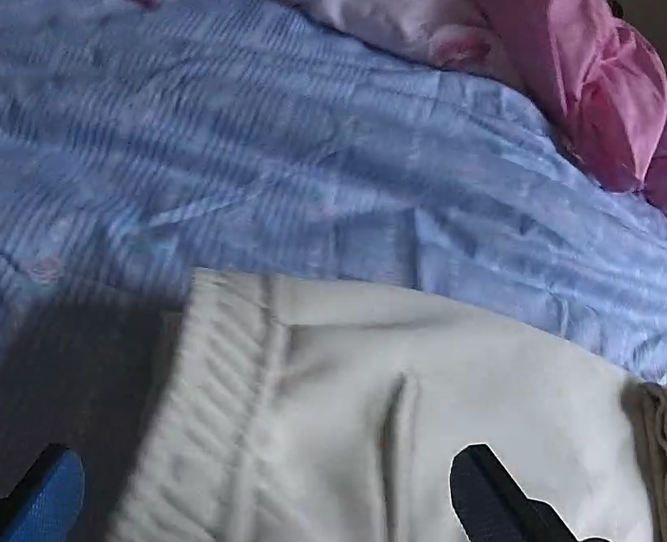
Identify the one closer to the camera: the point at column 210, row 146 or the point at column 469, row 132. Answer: point at column 210, row 146
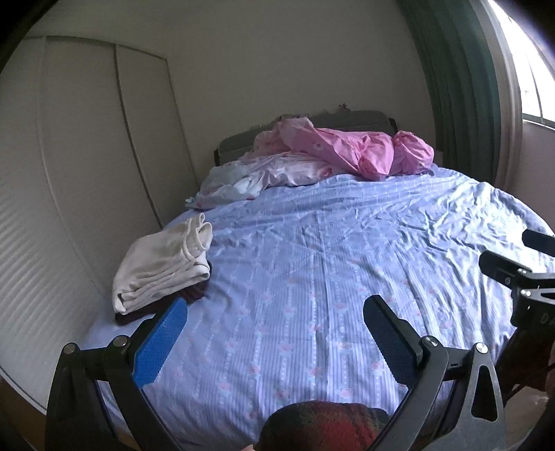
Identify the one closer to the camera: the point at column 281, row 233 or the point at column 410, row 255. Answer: point at column 410, row 255
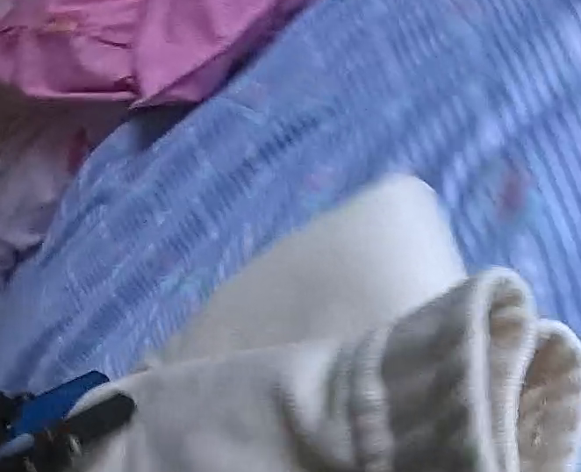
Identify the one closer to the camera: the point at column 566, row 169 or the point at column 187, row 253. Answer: point at column 566, row 169
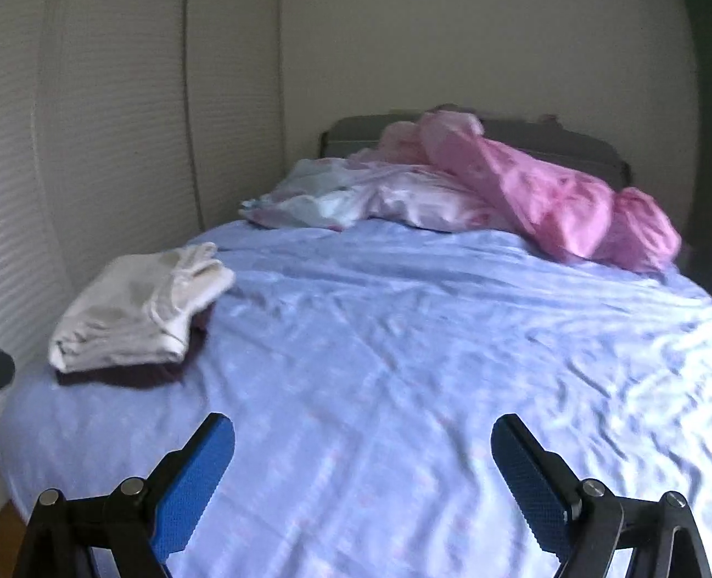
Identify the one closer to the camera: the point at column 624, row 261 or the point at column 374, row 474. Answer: point at column 374, row 474
